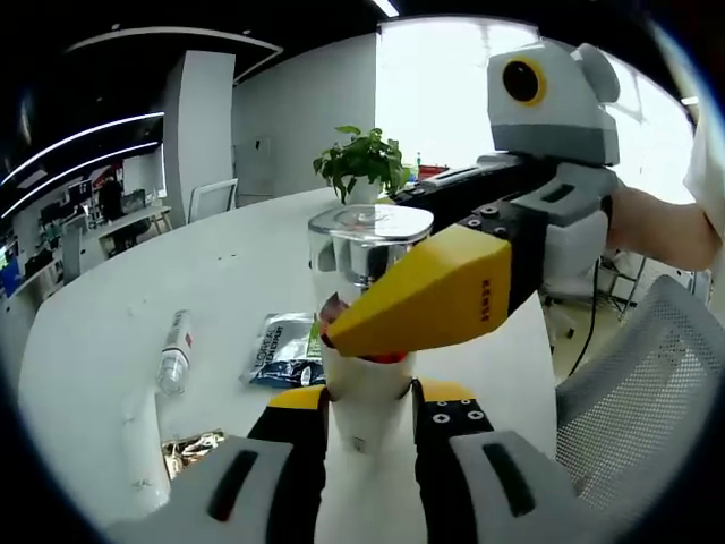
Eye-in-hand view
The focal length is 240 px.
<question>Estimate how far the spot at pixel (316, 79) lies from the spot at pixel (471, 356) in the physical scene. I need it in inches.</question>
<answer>About 123.6 in.</answer>
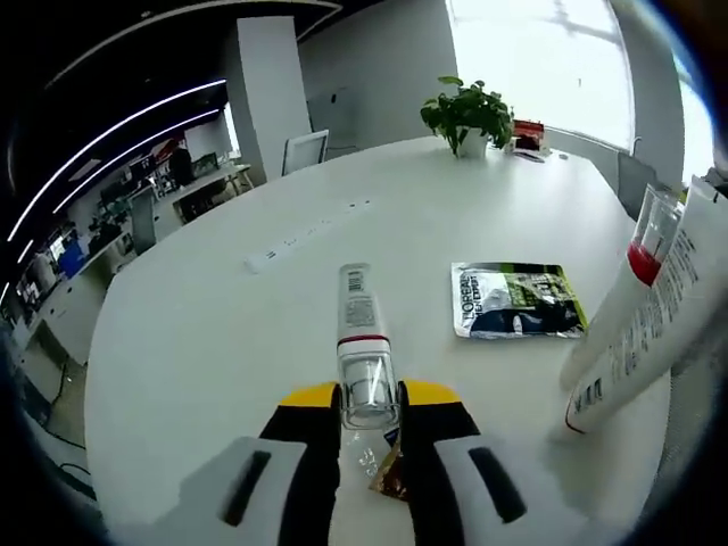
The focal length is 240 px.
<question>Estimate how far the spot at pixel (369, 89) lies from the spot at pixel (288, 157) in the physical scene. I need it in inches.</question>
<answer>About 84.3 in.</answer>
